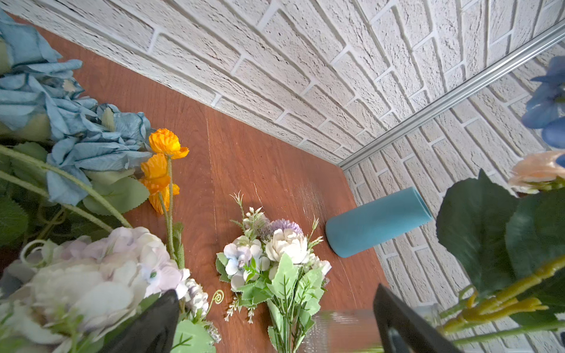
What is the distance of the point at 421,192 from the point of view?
0.66 m

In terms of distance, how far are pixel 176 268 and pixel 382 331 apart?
0.16 meters

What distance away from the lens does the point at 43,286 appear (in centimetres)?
9.7

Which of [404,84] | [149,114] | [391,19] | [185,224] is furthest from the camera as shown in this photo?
[404,84]

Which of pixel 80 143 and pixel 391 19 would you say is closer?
pixel 80 143

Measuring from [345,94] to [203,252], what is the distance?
495 mm

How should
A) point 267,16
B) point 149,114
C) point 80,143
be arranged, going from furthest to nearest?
point 267,16
point 149,114
point 80,143

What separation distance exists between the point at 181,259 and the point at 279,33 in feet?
1.26

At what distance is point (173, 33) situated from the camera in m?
0.32

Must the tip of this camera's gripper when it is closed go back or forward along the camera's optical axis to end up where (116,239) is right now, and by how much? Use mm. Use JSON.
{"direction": "forward", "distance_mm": 65}

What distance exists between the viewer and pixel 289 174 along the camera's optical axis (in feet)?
1.71

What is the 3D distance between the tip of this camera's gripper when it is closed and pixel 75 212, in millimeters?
178

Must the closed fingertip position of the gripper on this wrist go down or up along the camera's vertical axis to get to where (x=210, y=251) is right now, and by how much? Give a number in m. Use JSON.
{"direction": "down", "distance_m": 0.039}

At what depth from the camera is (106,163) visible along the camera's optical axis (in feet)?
0.57

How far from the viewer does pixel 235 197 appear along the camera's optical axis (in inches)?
14.06

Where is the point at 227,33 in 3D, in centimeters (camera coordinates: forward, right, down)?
(34.4, -8.7, -24.4)

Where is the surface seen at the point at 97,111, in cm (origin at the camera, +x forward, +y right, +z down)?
(21.1, -19.1, -7.3)

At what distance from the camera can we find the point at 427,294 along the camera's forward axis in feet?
2.01

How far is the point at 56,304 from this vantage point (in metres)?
0.09

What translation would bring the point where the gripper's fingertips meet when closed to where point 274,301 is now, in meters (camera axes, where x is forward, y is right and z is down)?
(0.178, -0.004, 0.100)

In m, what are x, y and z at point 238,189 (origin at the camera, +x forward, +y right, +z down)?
(0.374, -0.073, 0.009)

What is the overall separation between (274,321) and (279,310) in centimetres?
1.8

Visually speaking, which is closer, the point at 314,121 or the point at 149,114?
the point at 149,114

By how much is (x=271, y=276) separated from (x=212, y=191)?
0.16m

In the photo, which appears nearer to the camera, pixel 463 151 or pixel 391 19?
pixel 391 19

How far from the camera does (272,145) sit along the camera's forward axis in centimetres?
52.2

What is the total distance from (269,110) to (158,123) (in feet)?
0.89
